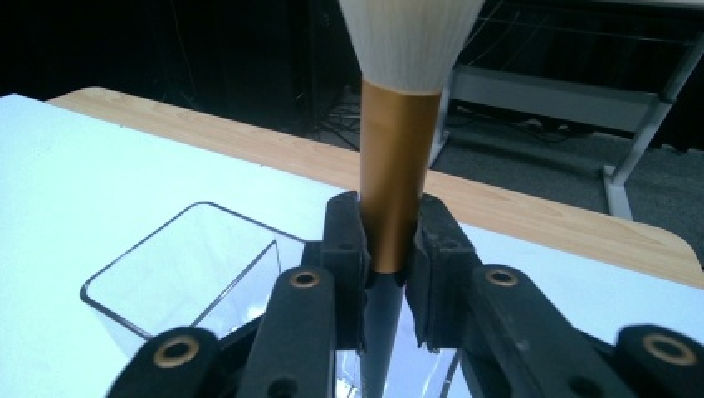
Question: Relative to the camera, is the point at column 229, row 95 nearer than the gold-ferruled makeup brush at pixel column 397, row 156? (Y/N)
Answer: N.

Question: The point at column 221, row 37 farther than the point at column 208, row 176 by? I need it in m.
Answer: Approx. 1.054 m.

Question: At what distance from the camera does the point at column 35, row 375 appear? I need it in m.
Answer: Approx. 0.202 m.

